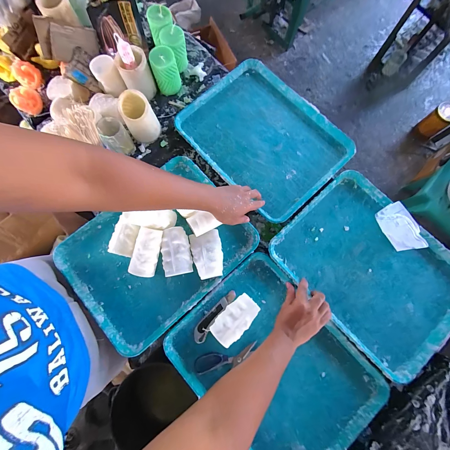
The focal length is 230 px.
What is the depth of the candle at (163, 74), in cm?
65.7
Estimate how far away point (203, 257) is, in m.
0.552
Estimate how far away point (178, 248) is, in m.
0.560
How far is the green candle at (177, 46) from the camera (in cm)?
67.2
